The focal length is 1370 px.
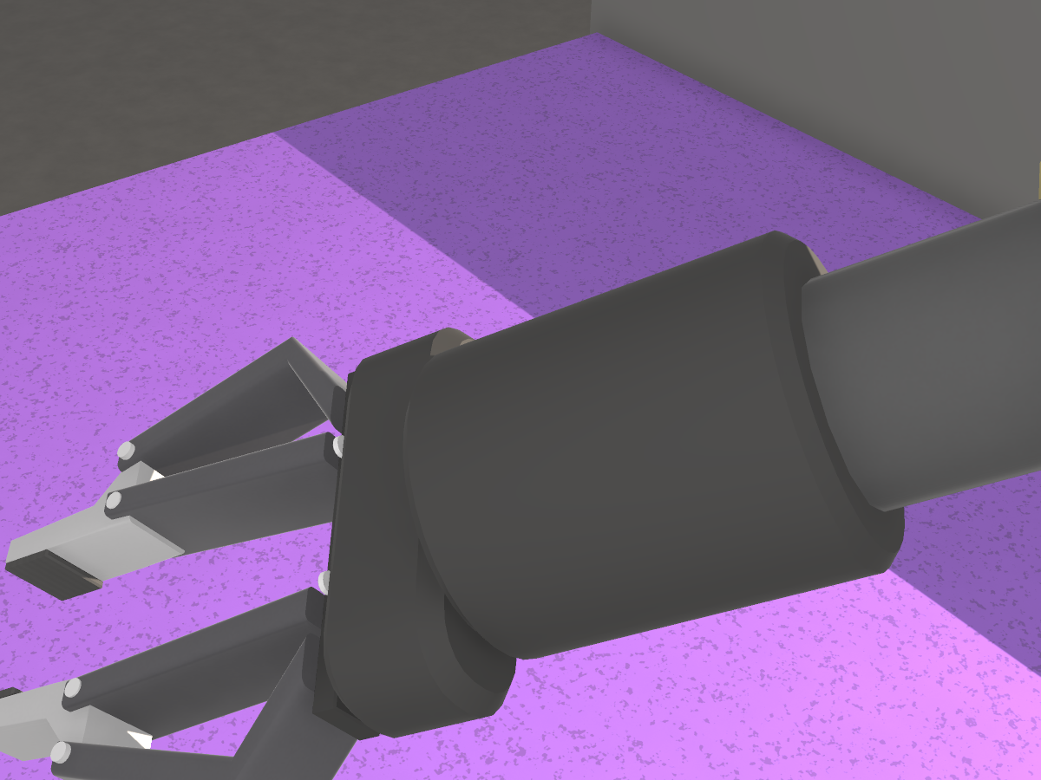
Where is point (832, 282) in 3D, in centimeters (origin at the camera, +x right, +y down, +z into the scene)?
(5.6, -1.9, 24.7)

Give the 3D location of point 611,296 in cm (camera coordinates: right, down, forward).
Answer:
(1.7, -1.8, 26.2)

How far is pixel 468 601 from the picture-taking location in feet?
0.86

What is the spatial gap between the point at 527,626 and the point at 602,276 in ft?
2.77

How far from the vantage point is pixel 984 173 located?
1.16 meters

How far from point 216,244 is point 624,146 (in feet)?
1.29

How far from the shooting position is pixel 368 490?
0.28m

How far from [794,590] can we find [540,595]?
47 millimetres

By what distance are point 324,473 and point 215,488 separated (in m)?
0.03

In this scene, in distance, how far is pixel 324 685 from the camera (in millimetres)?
277

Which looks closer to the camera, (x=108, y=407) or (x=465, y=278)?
(x=108, y=407)

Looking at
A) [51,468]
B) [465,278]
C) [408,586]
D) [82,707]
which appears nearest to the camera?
[408,586]

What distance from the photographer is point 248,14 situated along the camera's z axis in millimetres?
3570

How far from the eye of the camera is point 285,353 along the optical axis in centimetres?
33.5

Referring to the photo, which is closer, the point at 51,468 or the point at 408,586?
the point at 408,586

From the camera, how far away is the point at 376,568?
273mm

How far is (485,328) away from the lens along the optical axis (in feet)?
3.38

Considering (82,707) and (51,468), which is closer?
(82,707)

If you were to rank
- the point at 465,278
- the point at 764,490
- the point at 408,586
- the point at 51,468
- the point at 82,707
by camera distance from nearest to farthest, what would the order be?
the point at 764,490 < the point at 408,586 < the point at 82,707 < the point at 51,468 < the point at 465,278

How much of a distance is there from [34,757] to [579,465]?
177 mm

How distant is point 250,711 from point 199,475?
44.4 cm

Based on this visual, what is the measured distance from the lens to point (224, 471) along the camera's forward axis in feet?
1.05

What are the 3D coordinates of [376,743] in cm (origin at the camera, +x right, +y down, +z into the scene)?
(-7.6, 18.6, 72.2)
